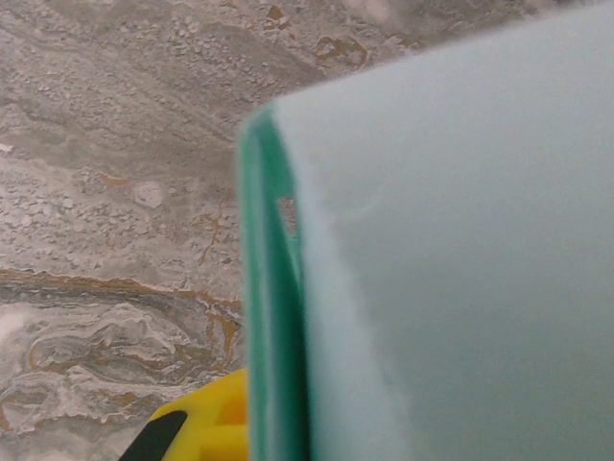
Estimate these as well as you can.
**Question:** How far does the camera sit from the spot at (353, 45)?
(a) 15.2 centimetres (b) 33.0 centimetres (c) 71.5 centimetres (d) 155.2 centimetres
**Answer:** a

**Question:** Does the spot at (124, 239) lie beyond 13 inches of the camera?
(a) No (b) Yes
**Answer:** a

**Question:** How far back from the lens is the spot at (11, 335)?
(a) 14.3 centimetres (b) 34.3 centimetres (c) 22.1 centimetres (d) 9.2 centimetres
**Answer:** a

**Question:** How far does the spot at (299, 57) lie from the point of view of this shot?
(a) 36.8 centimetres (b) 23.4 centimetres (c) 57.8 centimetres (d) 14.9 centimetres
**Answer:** d

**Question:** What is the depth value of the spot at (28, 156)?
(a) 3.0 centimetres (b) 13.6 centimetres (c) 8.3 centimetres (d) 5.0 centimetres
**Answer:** b

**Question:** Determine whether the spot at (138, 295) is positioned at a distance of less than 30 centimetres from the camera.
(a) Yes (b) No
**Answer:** a

